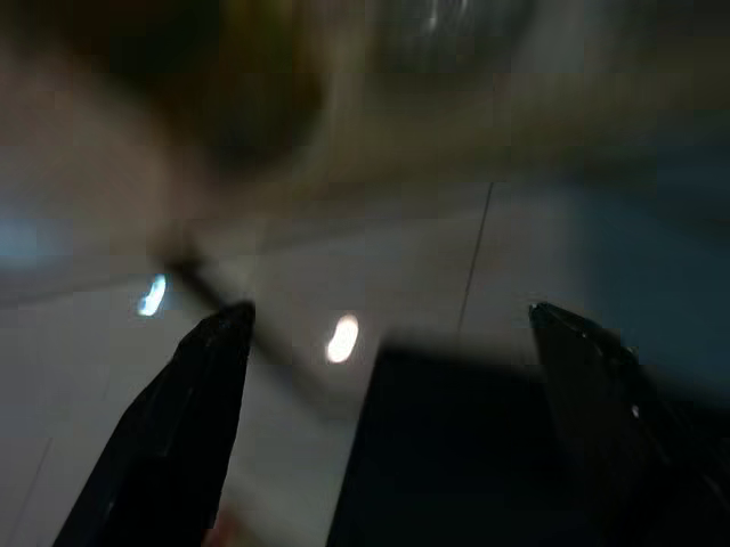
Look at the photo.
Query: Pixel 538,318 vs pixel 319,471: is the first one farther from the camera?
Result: No
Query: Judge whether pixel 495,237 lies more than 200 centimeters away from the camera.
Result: No
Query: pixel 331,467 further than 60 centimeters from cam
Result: Yes
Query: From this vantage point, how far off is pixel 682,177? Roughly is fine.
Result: 89 centimeters
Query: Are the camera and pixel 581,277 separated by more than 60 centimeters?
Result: Yes
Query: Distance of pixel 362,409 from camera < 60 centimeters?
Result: No
